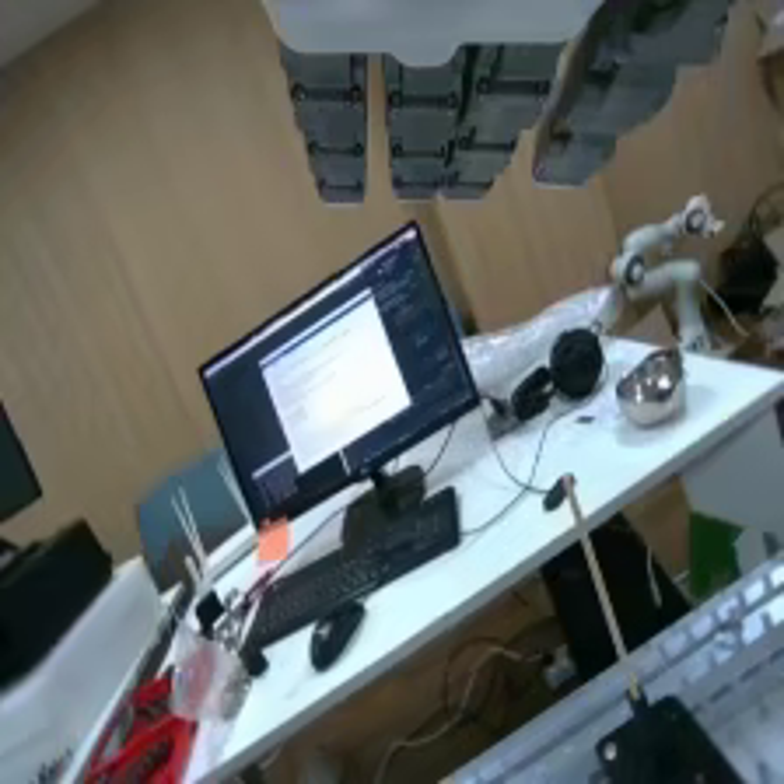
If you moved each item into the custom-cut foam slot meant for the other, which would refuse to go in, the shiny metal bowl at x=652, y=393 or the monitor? the monitor
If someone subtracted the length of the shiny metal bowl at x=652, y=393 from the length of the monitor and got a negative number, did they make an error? yes
